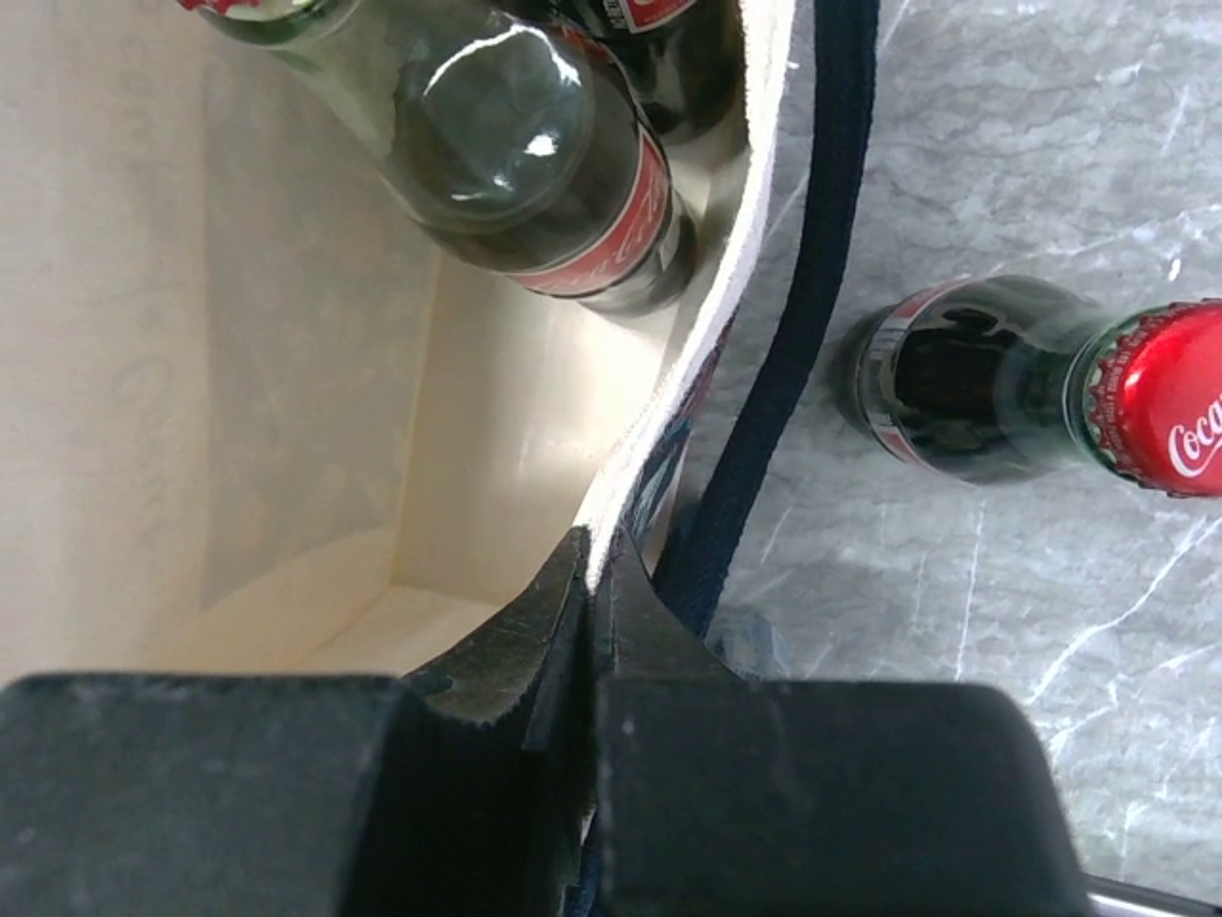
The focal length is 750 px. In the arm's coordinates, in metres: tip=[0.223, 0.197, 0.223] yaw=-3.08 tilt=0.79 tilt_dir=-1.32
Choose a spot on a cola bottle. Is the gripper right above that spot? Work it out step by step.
Cola bottle: pixel (1032, 384)
Where the gripper would land: (703, 448)
Offset right in the image: about 0.080 m
Offset up in the image: about 0.032 m
Image right, in the arm's axes = (cos(yaw), sin(yaw)) = (cos(-3.08), sin(-3.08)) = (-0.998, -0.062)
Image up, in the arm's axes = (-sin(yaw), cos(yaw)) = (0.062, -0.998)
Move = offset right * image right + offset up * image up = 0.080 * (-0.998, -0.062) + 0.032 * (0.062, -0.998) = (-0.078, -0.037) m
Target = tip + move = (0.223, 0.197) + (-0.078, -0.037) = (0.145, 0.160) m
Distance to move = sqrt((-0.078)^2 + (-0.037)^2) = 0.086 m
Lined up (within 0.02 m)? 0.086 >= 0.02, so no
